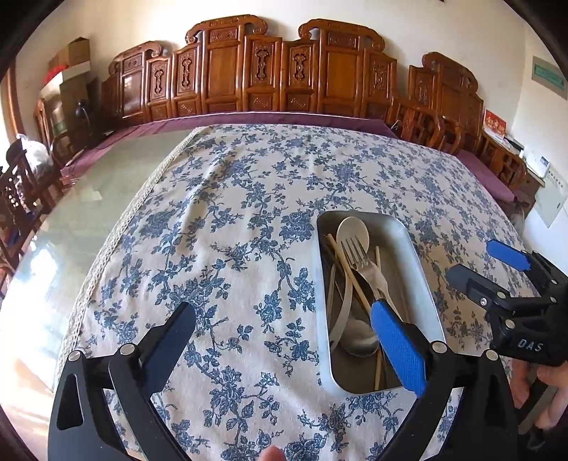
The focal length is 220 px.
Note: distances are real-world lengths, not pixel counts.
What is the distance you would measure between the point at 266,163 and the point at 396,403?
1.558 ft

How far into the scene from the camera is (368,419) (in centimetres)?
15.2

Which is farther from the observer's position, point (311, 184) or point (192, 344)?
point (311, 184)

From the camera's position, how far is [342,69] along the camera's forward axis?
3.138ft

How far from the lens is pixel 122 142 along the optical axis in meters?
0.620

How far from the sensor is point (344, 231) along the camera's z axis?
264 millimetres

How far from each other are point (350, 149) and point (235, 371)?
0.556 m

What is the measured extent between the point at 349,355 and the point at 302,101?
130.5cm

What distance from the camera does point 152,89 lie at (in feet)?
3.337

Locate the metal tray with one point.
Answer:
(422, 269)

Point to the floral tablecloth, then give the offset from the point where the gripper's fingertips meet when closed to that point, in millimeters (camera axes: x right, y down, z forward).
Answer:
[248, 212], offset (-55, -80, 211)

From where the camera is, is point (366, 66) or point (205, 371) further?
point (366, 66)

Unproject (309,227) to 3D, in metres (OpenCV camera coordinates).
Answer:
(0.039, -0.021, 0.326)

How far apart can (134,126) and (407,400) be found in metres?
1.833

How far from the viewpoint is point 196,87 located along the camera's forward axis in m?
1.041

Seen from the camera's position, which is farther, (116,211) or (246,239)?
(116,211)

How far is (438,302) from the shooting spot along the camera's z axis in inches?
9.45

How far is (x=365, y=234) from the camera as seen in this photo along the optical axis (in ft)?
0.889

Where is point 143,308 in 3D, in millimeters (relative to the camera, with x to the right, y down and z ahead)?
(-176, 84, 224)
